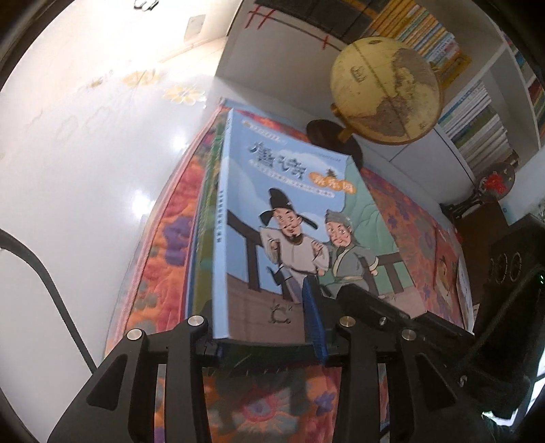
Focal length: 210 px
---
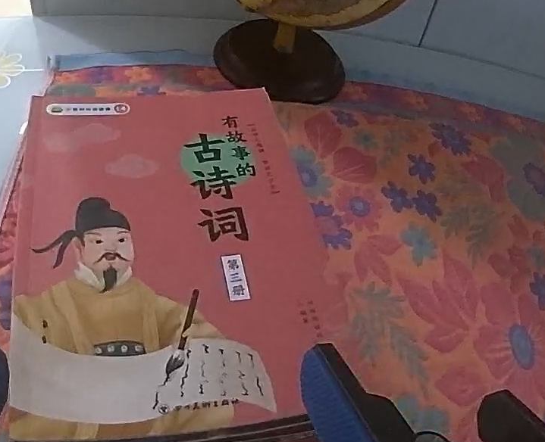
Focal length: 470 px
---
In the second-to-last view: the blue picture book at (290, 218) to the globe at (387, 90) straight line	224 millimetres.
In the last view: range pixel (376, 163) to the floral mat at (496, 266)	136 millimetres.
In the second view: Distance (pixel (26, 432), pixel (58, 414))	17 millimetres.
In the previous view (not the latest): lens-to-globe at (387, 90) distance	198 millimetres.
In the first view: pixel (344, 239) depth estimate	165 millimetres.
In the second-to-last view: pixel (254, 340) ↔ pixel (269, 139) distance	182 millimetres.
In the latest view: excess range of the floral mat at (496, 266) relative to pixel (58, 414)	188 millimetres.
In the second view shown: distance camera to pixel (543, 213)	418 millimetres.
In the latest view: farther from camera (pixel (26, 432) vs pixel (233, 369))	Pixel (233, 369).
